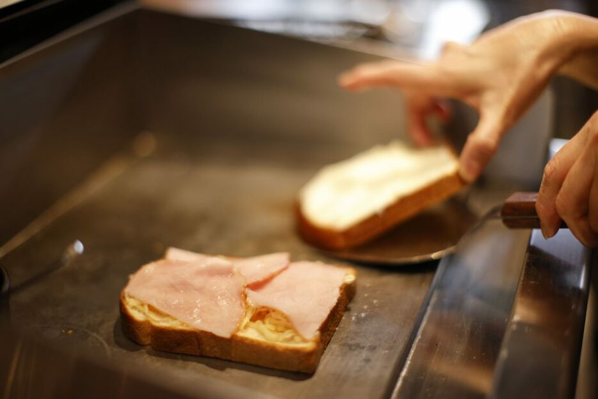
[request] What's the camera's distance to the toast slice with ham at (x=237, y=308)? (in millimeters) Just the number.
[reply] 494
[request] Length of the toast slice with ham at (x=237, y=308) (longest side)? (in millimeters) Just the number.
[reply] 119
